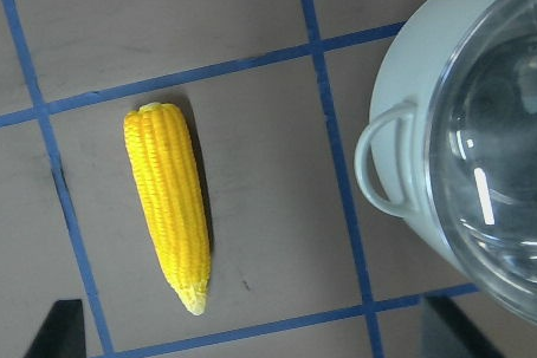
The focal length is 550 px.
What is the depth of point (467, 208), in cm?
41.3
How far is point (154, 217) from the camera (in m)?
0.44
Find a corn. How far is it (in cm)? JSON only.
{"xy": [157, 138], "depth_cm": 42.4}
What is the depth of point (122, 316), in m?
0.50
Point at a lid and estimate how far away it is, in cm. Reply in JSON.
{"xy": [502, 166], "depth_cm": 42.1}
